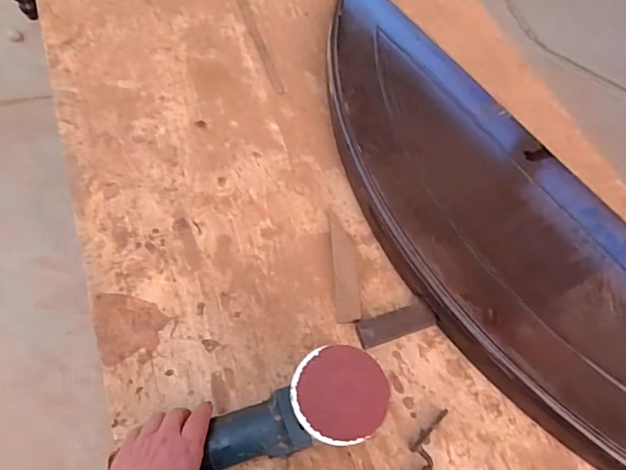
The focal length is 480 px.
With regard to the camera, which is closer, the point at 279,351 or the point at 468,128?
the point at 279,351

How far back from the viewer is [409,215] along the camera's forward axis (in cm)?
62.5

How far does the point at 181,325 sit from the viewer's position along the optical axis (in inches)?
23.31

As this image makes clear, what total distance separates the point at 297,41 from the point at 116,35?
1.047ft

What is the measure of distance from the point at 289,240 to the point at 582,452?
1.417 ft

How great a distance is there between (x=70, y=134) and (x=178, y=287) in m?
0.317

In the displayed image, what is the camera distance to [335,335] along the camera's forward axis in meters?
0.596

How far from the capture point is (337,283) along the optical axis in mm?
625

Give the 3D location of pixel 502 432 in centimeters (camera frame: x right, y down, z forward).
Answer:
(22.2, 23.2, 55.2)

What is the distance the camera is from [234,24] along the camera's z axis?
883 mm

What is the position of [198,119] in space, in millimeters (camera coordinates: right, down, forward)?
(-183, -180, 767)

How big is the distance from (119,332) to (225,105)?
402mm

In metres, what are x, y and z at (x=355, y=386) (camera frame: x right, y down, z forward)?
(0.042, 0.150, 0.462)

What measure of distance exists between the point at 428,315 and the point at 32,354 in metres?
1.133

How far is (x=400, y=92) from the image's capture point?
748 millimetres

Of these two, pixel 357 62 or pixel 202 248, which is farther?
pixel 357 62

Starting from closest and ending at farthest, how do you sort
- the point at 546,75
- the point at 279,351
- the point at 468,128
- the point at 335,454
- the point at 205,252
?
the point at 335,454 < the point at 279,351 < the point at 205,252 < the point at 468,128 < the point at 546,75

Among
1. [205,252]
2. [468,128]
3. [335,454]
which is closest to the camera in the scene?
[335,454]

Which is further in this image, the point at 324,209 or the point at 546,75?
the point at 546,75

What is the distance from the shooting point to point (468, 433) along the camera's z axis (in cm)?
54.7

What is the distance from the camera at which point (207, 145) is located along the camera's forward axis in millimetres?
740

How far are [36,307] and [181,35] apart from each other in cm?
90.5

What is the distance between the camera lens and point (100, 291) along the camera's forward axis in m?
0.605
